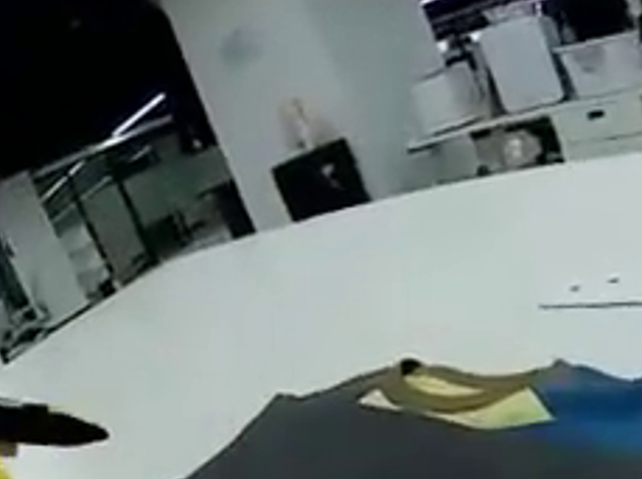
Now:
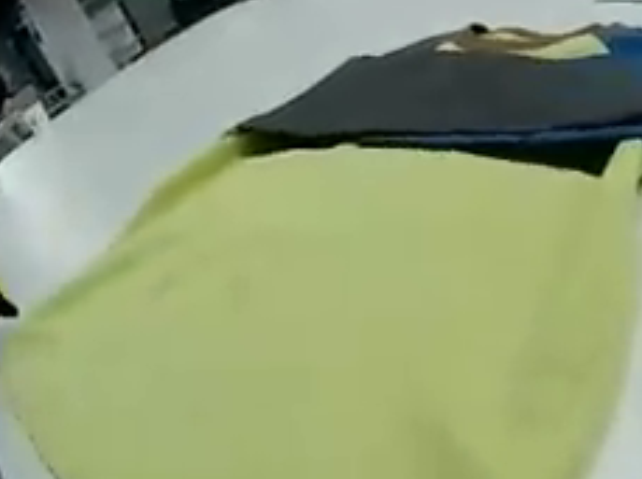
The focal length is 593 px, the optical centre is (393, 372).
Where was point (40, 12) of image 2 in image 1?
[12, 224]
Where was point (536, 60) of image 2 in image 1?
[470, 431]
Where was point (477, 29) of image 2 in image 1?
[409, 367]
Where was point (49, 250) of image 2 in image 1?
out of view
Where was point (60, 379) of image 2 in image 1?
out of view
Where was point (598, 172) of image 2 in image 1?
out of view
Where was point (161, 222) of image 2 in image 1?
out of view
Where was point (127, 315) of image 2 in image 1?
out of view
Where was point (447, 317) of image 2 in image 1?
out of view
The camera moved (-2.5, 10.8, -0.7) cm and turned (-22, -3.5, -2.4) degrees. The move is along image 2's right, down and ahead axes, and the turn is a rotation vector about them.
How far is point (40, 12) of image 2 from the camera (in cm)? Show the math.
Same point in image 1: (12, 224)
Lens distortion: too large to triangulate
Depth ~ 411.3 cm
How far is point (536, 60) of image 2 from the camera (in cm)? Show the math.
Same point in image 1: (470, 431)
Lens distortion: too large to triangulate
Depth ~ 32.8 cm
